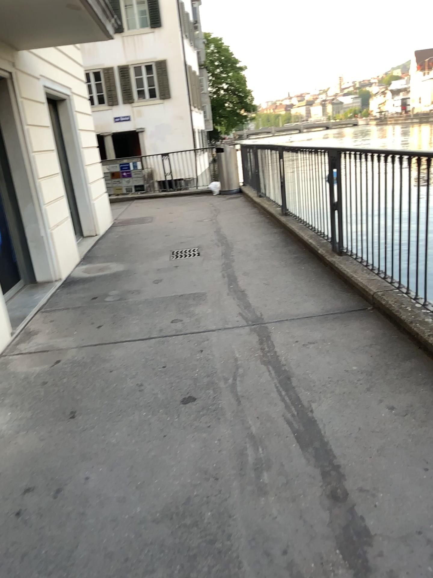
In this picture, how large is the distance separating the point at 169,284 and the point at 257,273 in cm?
88

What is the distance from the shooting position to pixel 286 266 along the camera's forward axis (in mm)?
4879

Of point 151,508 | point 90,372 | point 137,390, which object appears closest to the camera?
point 151,508

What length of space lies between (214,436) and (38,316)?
8.31ft

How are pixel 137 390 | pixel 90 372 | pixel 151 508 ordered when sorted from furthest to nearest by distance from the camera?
pixel 90 372 > pixel 137 390 > pixel 151 508

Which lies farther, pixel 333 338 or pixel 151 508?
pixel 333 338

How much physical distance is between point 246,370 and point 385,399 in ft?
2.74

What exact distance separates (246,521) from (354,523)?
39 cm

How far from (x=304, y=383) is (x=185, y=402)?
0.67 meters

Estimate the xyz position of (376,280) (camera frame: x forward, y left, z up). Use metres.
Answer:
(3.65, -1.21, 0.06)

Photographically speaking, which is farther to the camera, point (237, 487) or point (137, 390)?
point (137, 390)

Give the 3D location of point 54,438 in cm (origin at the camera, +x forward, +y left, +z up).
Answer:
(244, 83, -77)

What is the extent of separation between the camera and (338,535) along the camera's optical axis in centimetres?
168

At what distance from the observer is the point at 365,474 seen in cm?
195

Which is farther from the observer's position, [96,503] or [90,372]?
[90,372]

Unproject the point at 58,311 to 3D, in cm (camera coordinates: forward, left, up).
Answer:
(431, 143, -22)

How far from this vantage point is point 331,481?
193 cm

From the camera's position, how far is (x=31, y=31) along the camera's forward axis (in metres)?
4.39

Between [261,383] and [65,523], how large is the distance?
127cm

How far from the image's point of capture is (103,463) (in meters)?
2.21

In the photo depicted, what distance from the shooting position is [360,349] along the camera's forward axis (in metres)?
2.98

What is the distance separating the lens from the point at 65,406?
8.94 feet

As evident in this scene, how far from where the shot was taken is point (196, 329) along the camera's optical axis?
362 cm
